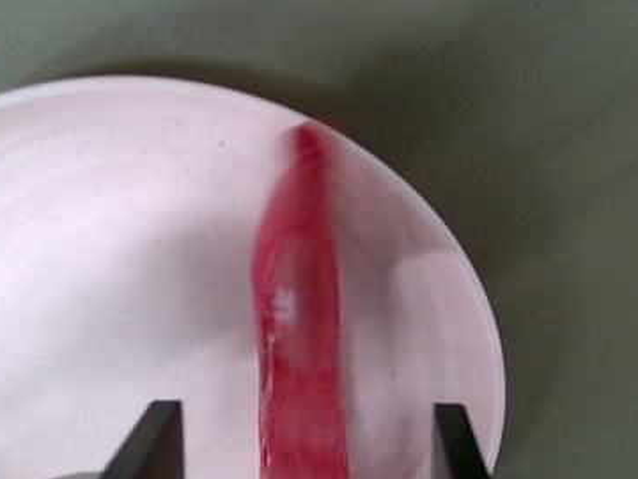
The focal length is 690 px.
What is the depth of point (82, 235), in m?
0.191
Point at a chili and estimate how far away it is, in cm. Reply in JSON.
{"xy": [295, 346], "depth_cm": 17.9}
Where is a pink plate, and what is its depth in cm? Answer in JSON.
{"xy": [9, 311], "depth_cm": 19.7}
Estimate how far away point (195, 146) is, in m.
0.183
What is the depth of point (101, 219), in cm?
19.0
